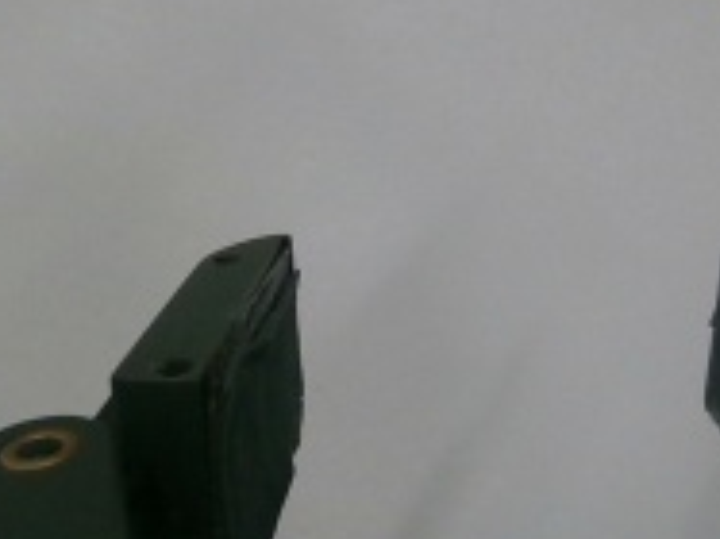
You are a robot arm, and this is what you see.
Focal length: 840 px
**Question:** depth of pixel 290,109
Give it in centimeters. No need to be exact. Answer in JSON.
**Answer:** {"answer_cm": 21}

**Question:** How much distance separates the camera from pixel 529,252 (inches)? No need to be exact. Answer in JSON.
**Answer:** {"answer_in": 8}

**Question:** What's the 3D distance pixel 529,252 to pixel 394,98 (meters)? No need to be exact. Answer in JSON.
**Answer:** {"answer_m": 0.05}

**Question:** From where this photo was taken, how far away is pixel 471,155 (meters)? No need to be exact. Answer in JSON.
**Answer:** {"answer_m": 0.21}

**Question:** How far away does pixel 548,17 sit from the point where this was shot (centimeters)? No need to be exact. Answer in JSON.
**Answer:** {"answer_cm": 23}

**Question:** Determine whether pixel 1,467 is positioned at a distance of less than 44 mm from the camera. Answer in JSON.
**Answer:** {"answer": false}

